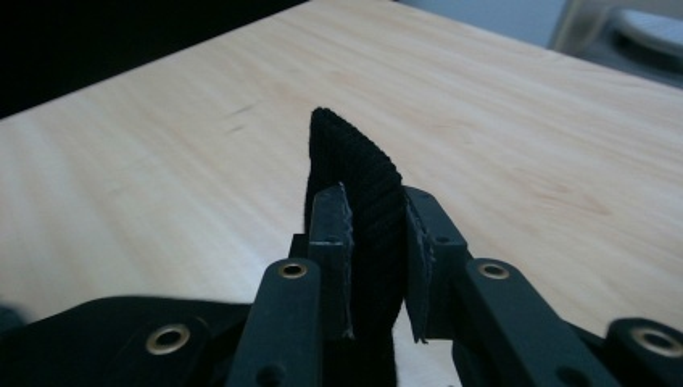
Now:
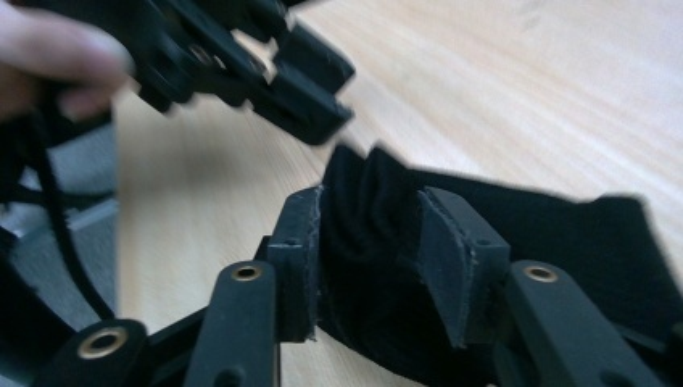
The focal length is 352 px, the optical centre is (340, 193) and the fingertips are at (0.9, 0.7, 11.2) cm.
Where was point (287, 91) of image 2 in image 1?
out of view
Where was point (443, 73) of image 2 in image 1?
[149, 184]
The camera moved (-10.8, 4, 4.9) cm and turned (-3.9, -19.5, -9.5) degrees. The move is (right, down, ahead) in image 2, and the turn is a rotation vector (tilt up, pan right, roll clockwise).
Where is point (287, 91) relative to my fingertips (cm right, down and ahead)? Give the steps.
Same point in image 1: out of view, so can't triangulate
Estimated depth: about 13.9 cm
Right of the camera = (x - centre x) * depth / focal length = (287 - 340) * 13.9 / 352 = -2.1 cm
Down from the camera = (y - centre y) * depth / focal length = (91 - 193) * 13.9 / 352 = -4.0 cm
Offset = (right, down, depth) - fingertips = (-2.1, -4.0, 13.9) - (0.9, 0.7, 11.2) = (-3.0, -4.7, 2.7) cm
Would the fingertips close on that exact spot? no
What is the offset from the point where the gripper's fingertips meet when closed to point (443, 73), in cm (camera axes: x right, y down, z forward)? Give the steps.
Same point in image 1: (149, 184)
Lens distortion: small
Without the rotation = (149, 184) rotated by (3.9, 19.5, 9.5) degrees = (289, 143)
Disparity in x = 289 - 443 = -154 px
Pixels from centre = 289 - 340 = -51 px
Depth = (focal length * move right - pixels from centre * move ahead) / disparity = (352 * (-10.8) - (-51) * 4.9) / (-154) = (-3801.6 - (-249.9)) / (-154) = -3551.7 / (-154) = 23.1 cm
Right of the camera = (x - centre x) * depth / focal length = (443 - 340) * 23.1 / 352 = 6.8 cm
Down from the camera = (y - centre y) * depth / focal length = (73 - 193) * 23.1 / 352 = -7.9 cm
Offset = (right, down, depth) - fingertips = (6.8, -7.9, 23.1) - (0.9, 0.7, 11.2) = (5.9, -8.6, 11.9) cm
Would the fingertips close on that exact spot? no
